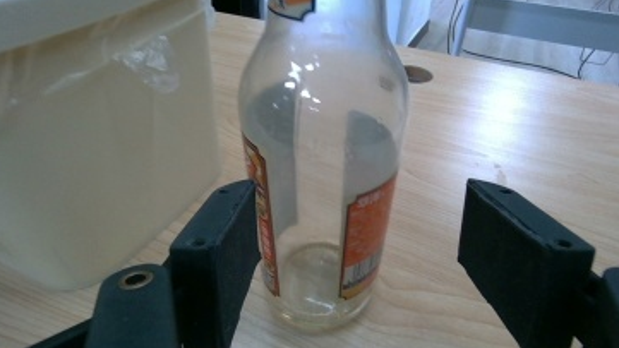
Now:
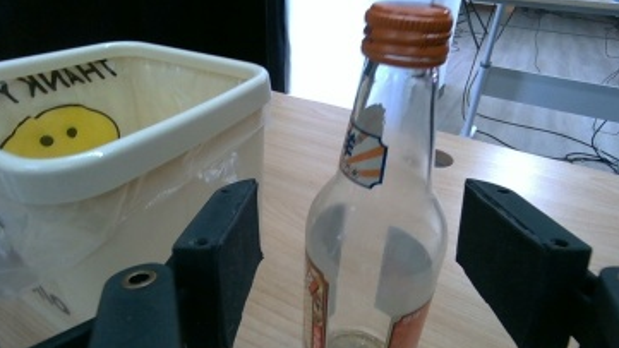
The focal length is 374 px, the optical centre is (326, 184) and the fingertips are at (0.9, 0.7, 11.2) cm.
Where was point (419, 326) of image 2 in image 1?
[382, 214]
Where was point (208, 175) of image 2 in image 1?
[129, 59]
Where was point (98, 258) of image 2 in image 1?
out of view
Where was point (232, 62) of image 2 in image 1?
out of view
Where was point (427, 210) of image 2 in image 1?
[379, 57]
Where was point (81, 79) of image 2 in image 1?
out of view
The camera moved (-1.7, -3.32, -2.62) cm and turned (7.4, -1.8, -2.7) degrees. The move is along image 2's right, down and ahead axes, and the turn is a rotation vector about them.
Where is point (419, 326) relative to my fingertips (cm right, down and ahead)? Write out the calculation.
Same point in image 1: (382, 214)
Lens distortion: small
Without the rotation = (382, 214) rotated by (-7.4, 1.8, 2.7) degrees = (393, 267)
Shift in y = 267 - 326 = -59 px
Pixels from centre = 267 - 184 = 83 px
Depth = (focal length * move down - pixels from centre * move ahead) / shift = (374 * (-3.32) - 83 * (-2.62)) / (-59) = (-1241.68 - (-217.46)) / (-59) = -1024.22 / (-59) = 17.4 cm
Right of the camera = (x - centre x) * depth / focal length = (419 - 326) * 17.4 / 374 = 4.3 cm
Down from the camera = (y - centre y) * depth / focal length = (326 - 184) * 17.4 / 374 = 6.6 cm
Offset = (right, down, depth) - fingertips = (4.3, 6.6, 17.4) - (0.9, 0.7, 11.2) = (3.4, 5.9, 6.2) cm
Is that point where the fingertips would close? no
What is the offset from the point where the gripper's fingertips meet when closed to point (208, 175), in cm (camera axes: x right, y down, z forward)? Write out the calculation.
Same point in image 1: (129, 59)
Lens distortion: small
Without the rotation = (129, 59) rotated by (-7.4, 1.8, 2.7) degrees = (155, 104)
Shift in y = 104 - 175 = -71 px
Pixels from centre = 104 - 184 = -80 px
Depth = (focal length * move down - pixels from centre * move ahead) / shift = (374 * (-3.32) - (-80) * (-2.62)) / (-71) = (-1241.68 - 209.6) / (-71) = -1451.28 / (-71) = 20.4 cm
Right of the camera = (x - centre x) * depth / focal length = (208 - 326) * 20.4 / 374 = -6.4 cm
Down from the camera = (y - centre y) * depth / focal length = (175 - 184) * 20.4 / 374 = -0.5 cm
Offset = (right, down, depth) - fingertips = (-6.4, -0.5, 20.4) - (0.9, 0.7, 11.2) = (-7.3, -1.2, 9.2) cm
Is that point where the fingertips would close? no
